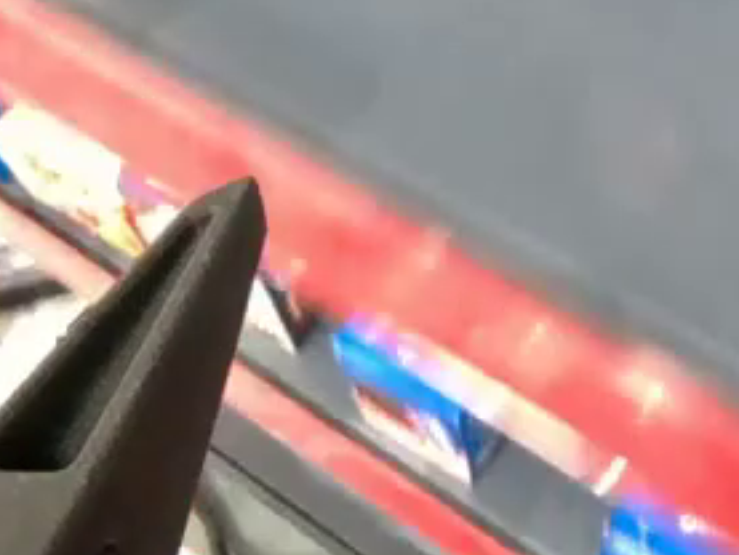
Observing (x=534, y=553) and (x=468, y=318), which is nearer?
(x=468, y=318)

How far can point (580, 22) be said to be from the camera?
0.28 meters

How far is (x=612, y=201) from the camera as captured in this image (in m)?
0.24

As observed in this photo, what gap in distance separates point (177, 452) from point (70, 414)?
0.01 meters

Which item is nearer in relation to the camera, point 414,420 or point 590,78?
point 590,78

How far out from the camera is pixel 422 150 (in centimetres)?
26.4

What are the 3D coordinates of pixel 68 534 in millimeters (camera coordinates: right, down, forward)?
(-24, 21, 78)

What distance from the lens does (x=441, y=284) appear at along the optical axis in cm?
25.8

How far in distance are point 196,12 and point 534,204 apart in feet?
0.46

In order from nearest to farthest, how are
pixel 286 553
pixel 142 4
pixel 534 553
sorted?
pixel 142 4 < pixel 534 553 < pixel 286 553

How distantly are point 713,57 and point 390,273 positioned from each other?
124 millimetres

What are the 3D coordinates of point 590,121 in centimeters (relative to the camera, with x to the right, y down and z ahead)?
(6.8, -4.8, 25.9)

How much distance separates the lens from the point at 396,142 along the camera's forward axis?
0.879 feet

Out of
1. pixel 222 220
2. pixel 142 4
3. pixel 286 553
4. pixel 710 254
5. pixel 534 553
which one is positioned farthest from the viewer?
pixel 286 553

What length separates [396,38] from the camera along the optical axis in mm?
290

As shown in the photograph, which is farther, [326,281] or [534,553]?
[534,553]

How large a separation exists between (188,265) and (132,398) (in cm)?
2.2

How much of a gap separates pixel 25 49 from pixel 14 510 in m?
0.29

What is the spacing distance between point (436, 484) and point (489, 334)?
16.31 inches

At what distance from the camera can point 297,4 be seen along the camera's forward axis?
0.998ft

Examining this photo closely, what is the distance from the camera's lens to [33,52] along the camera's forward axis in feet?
1.08

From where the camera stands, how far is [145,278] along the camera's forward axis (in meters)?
0.10

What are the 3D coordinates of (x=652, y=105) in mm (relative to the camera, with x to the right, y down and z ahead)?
(88, -54, 258)
